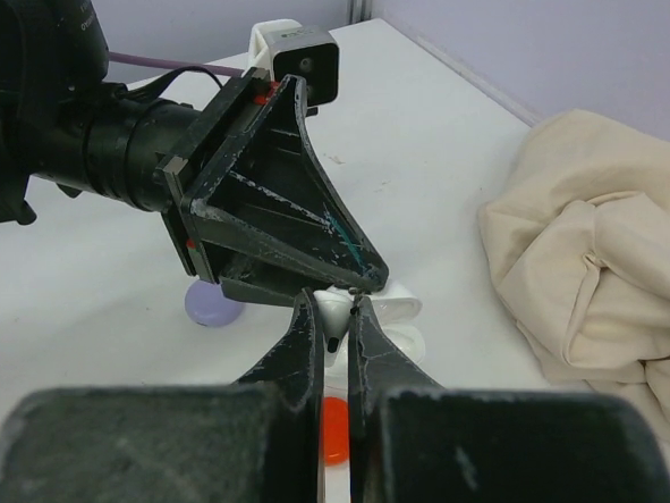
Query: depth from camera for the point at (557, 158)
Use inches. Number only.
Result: 16.1
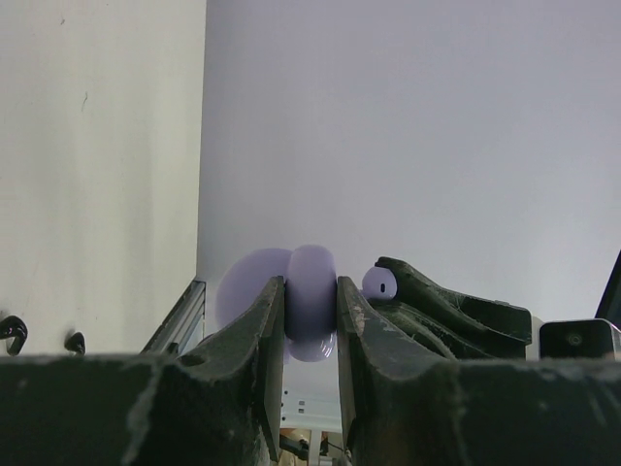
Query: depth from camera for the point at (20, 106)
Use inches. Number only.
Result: 9.3
